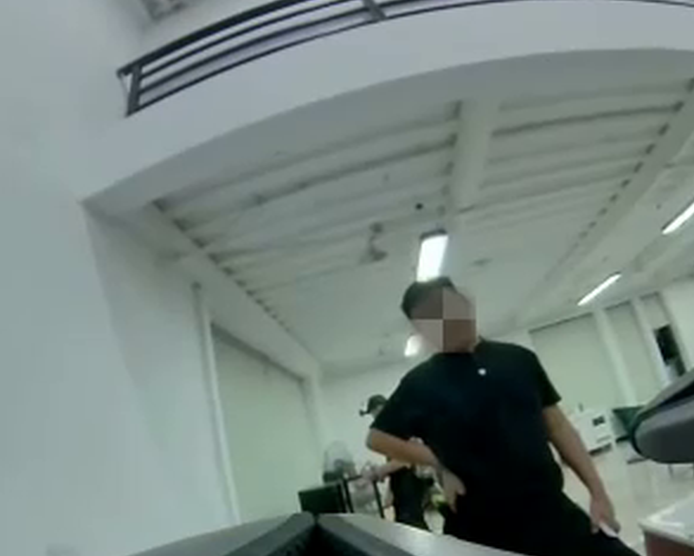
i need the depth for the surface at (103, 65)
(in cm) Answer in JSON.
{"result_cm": 195.7}
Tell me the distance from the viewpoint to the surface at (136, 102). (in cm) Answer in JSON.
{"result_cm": 197.5}
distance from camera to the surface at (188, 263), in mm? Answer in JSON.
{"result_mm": 2397}
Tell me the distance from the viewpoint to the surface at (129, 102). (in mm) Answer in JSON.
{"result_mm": 1981}
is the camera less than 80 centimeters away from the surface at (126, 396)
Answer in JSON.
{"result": false}
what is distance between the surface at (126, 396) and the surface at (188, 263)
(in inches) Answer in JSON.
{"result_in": 48.1}
